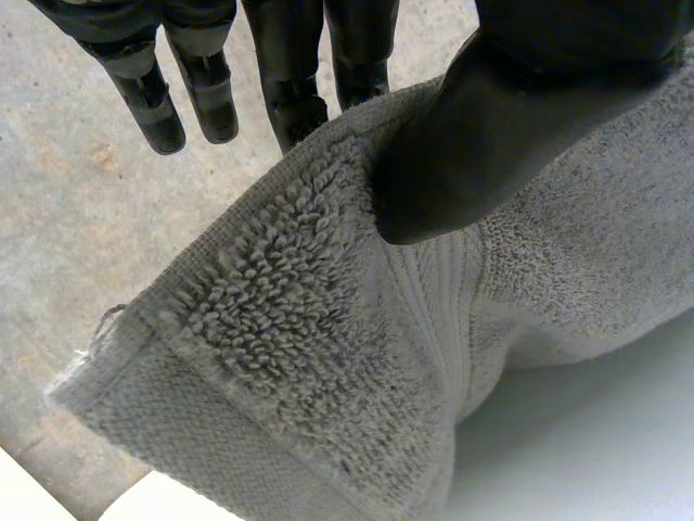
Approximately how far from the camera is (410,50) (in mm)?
752

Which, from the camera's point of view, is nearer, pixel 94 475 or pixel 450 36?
pixel 94 475

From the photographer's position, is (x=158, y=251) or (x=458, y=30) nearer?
(x=158, y=251)

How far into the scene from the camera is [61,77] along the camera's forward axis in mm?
558

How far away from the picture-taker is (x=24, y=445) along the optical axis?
57.1 cm

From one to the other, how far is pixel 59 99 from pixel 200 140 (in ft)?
0.60

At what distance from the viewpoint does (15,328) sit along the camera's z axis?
0.56 metres

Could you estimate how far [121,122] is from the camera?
1.931 ft

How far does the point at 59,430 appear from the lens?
585 mm

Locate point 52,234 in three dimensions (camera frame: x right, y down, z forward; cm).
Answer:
(-39.7, -3.9, 56.7)

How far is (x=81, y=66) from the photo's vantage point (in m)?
0.57

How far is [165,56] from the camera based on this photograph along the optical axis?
60.2 centimetres

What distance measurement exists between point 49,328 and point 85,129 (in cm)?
27.4

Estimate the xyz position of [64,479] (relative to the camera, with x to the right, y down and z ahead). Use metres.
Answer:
(-0.397, 0.301, 0.591)

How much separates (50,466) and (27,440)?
0.159 feet

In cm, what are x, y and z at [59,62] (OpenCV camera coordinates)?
(-38.1, -26.6, 55.7)

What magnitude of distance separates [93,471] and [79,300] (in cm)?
24.9

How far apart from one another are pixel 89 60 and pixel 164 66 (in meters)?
0.09

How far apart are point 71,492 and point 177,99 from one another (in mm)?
579

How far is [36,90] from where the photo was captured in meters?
0.55

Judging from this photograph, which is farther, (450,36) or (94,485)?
(450,36)
